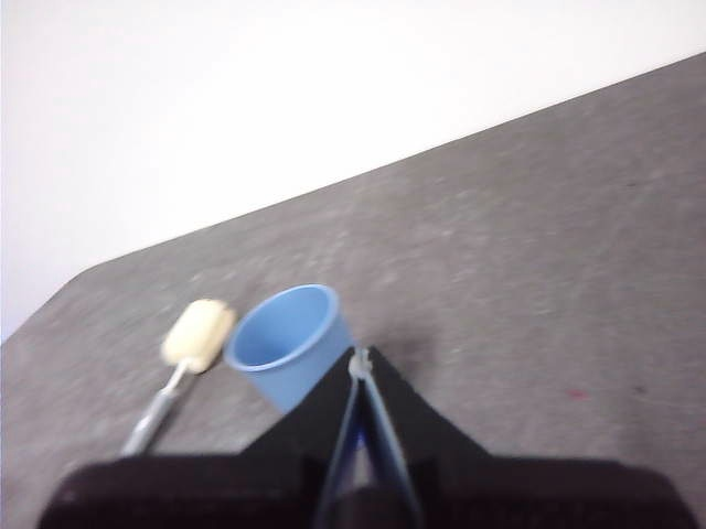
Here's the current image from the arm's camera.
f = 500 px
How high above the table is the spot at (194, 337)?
about 4.4 centimetres
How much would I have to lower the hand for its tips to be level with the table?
about 19.2 centimetres
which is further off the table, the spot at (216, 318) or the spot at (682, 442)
the spot at (216, 318)
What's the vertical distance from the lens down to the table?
about 27.6 centimetres
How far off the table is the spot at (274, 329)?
about 8.6 centimetres
